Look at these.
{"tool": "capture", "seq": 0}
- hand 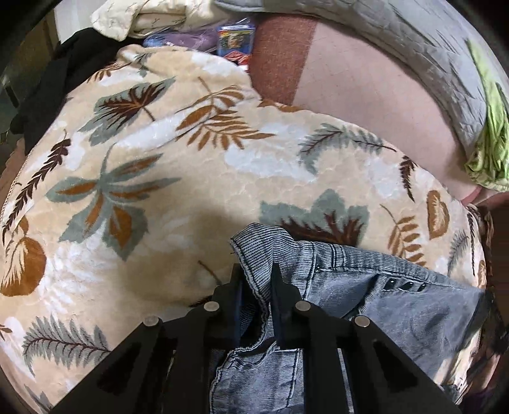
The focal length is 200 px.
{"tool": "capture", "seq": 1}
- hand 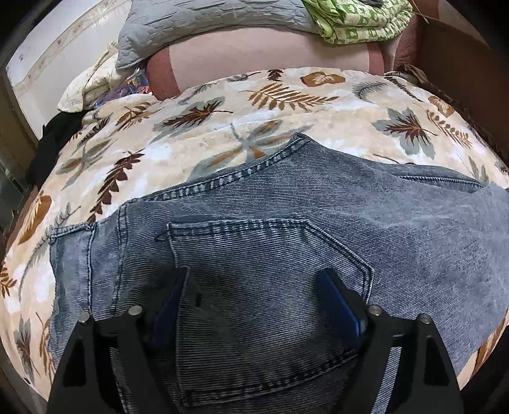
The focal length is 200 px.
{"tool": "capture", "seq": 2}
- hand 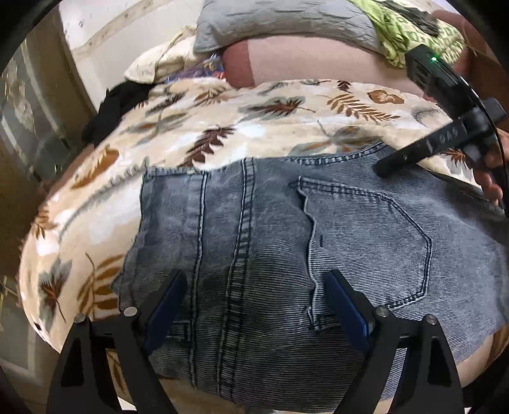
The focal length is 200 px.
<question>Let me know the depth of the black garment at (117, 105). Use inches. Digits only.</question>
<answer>18.4</answer>
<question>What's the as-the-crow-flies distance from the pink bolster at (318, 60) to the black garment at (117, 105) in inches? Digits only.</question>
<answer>26.6</answer>
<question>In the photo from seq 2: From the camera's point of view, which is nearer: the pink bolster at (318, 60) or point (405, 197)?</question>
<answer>point (405, 197)</answer>
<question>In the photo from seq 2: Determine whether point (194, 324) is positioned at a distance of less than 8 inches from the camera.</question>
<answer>Yes.</answer>
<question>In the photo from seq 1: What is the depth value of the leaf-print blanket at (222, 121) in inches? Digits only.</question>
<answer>10.9</answer>
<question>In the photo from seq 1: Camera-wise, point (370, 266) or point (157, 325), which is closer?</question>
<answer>point (157, 325)</answer>
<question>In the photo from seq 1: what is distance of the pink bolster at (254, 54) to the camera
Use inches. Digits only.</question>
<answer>16.0</answer>
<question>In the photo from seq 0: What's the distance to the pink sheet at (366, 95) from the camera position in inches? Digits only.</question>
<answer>10.1</answer>
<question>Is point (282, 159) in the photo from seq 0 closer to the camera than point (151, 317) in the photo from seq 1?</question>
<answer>No.</answer>
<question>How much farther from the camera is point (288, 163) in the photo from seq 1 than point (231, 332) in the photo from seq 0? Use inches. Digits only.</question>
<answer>3.9</answer>
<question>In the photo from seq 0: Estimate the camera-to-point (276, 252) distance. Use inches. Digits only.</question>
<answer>4.9</answer>
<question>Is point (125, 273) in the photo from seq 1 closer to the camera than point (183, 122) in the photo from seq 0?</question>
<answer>Yes.</answer>
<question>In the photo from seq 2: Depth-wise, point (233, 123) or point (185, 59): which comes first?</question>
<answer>point (233, 123)</answer>
